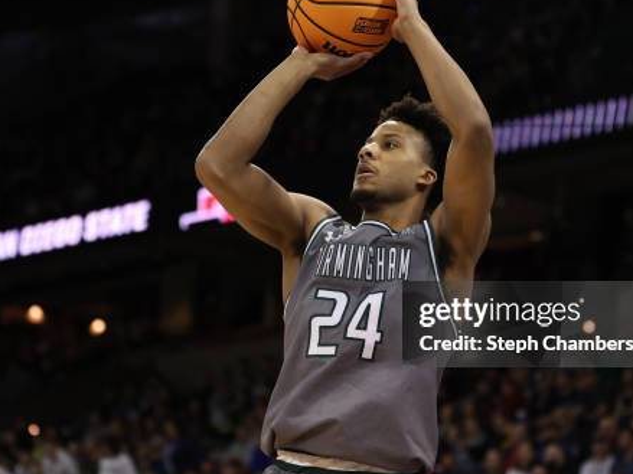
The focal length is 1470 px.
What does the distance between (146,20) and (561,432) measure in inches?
720

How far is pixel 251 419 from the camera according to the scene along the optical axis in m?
16.0

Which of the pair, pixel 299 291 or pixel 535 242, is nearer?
pixel 299 291

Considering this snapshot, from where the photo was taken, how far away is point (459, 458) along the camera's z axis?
42.0ft

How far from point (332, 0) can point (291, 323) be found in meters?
1.02

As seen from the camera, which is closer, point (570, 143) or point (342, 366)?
point (342, 366)

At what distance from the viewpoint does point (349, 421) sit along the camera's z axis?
4.20 metres

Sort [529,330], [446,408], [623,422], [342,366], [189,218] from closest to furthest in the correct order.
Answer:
1. [342,366]
2. [529,330]
3. [623,422]
4. [446,408]
5. [189,218]

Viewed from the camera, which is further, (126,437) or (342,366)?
(126,437)

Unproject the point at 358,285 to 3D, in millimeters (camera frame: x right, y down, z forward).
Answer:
(124, 145, 4360)

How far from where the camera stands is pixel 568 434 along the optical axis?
12.5m

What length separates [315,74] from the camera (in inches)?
179

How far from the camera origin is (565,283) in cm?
1532

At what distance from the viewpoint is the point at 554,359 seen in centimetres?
916

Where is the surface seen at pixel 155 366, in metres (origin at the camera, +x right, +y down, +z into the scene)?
(-2.53, 2.04, 23.07)

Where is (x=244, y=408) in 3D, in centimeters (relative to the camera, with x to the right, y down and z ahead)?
(-88, 210, 1800)

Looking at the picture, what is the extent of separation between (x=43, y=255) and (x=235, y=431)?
5.82 m

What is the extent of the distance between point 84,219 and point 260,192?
17174mm

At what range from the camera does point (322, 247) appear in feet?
14.7

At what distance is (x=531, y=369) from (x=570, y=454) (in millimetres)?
2617

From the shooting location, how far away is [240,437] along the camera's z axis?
15981mm

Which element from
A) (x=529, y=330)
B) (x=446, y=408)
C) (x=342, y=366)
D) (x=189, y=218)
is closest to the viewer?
(x=342, y=366)

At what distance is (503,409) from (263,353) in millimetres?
7526
